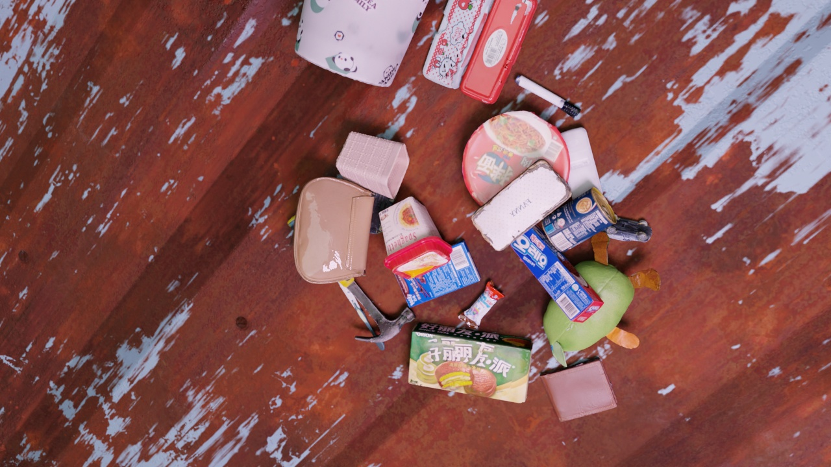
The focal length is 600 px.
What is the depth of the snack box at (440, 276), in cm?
119.0
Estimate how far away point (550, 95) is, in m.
1.072
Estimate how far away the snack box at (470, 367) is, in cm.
119.1
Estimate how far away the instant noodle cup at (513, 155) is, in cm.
109.4
